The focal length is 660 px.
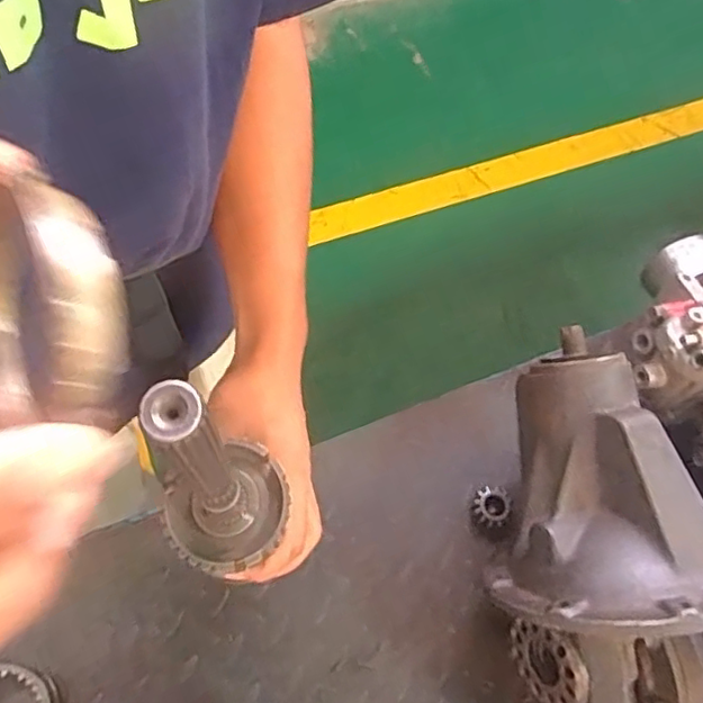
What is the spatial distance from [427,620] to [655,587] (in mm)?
204

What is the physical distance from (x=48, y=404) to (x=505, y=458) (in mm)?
550

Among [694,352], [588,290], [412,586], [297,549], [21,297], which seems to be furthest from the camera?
[588,290]

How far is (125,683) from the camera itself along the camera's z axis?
1.769 feet

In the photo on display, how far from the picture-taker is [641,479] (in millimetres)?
468

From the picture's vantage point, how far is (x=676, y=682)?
43.8cm

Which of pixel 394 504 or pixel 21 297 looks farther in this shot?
pixel 394 504

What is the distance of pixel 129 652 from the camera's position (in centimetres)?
54.6

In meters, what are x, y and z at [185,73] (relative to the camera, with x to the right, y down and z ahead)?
(-0.072, -0.120, 0.275)

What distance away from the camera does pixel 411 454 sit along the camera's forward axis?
61.4 cm

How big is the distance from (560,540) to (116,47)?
1.368ft

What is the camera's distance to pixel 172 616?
55.4cm

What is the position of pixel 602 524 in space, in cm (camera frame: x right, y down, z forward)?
(17.7, 12.2, 48.4)

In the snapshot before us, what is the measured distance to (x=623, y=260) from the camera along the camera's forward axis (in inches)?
59.01

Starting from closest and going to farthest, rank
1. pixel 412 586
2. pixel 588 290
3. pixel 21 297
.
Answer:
pixel 21 297
pixel 412 586
pixel 588 290

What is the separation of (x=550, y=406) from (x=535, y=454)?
39 millimetres

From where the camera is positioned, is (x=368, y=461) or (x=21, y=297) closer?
(x=21, y=297)

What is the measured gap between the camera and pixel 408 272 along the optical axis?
1.674 m

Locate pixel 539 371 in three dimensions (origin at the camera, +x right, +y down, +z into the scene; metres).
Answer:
(0.150, 0.016, 0.536)

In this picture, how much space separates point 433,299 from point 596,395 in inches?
45.11

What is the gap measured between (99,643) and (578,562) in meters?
0.385

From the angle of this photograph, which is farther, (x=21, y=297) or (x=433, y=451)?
(x=433, y=451)

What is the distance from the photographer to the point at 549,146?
1.619m
